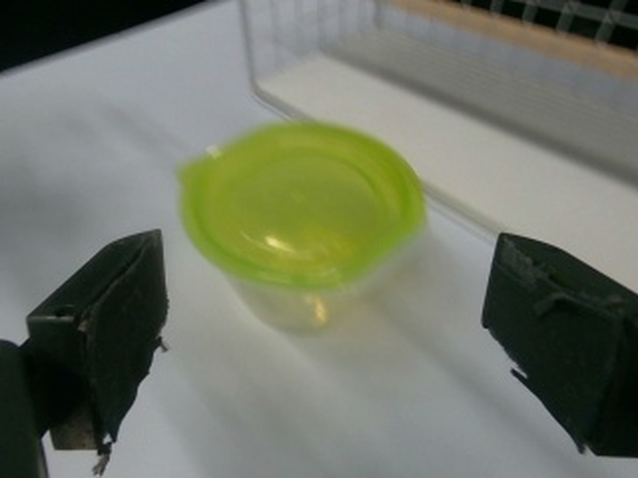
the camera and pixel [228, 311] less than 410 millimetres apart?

yes

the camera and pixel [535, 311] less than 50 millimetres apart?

no

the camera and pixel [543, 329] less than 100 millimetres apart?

yes

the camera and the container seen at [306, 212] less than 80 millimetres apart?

no

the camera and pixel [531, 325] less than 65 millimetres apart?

no

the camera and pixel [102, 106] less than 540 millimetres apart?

yes

